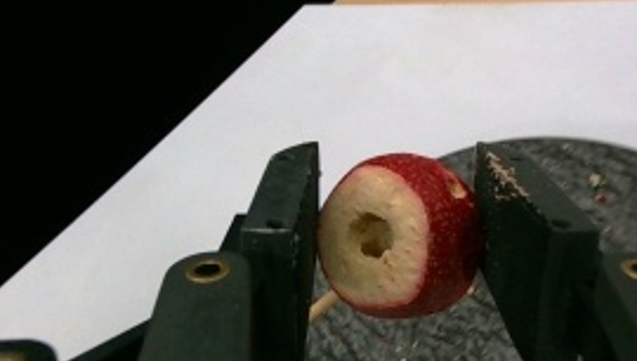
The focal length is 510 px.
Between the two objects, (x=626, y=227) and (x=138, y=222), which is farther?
(x=138, y=222)

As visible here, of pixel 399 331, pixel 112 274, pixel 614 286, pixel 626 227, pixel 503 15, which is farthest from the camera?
pixel 112 274

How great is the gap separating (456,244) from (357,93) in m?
0.334

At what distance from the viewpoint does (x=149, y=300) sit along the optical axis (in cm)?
36.2

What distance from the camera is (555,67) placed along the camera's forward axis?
0.310 metres

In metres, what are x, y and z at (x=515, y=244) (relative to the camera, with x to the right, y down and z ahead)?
(0.031, 0.010, 0.078)

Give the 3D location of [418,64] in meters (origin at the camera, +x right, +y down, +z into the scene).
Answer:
(0.078, -0.090, 0.390)

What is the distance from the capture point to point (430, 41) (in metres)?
0.402

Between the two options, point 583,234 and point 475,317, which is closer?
point 583,234

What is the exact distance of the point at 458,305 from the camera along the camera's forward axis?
0.748 feet

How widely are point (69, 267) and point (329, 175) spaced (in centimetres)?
24.3

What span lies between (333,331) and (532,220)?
0.622 ft

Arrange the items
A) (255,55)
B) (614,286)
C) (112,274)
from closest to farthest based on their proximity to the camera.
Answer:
(614,286) → (112,274) → (255,55)

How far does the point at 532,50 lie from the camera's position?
332mm

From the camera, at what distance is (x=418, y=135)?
1.102 ft

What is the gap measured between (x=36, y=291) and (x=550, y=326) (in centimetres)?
46.2

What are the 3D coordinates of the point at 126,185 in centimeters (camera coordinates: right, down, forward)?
(-17.9, 0.3, 49.8)

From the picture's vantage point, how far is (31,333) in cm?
40.8

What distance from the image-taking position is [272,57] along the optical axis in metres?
0.531

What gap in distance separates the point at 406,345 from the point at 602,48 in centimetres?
21.8

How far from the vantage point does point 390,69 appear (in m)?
0.407

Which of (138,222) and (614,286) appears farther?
(138,222)

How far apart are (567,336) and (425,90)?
310mm
